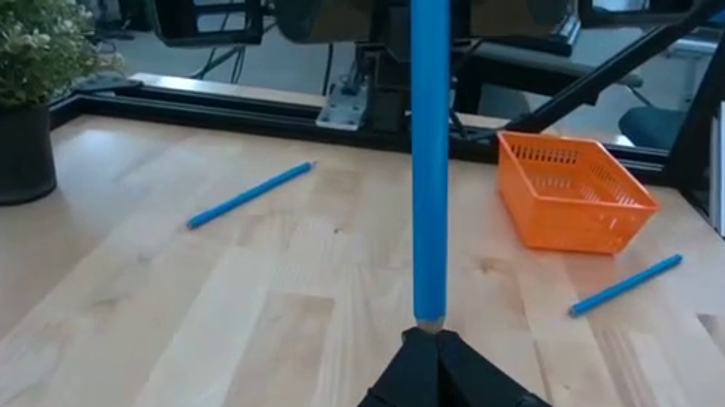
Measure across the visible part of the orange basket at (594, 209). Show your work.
Real span ≈ 14.1 cm
Opposite edges: (498, 188), (653, 200)
Apparent span = √((653 - 498)² + (200 - 188)²) = 155 px
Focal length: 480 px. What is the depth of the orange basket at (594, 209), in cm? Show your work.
Distance = focal length · real span / apparent span = 480 · 14.1 / 155 = 43.7 cm
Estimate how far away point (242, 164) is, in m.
0.505
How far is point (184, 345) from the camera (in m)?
0.297
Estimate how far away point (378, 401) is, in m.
0.072
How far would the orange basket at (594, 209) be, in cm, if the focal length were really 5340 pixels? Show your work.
Distance = focal length · real span / apparent span = 5340 · 14.1 / 155 = 485.8 cm
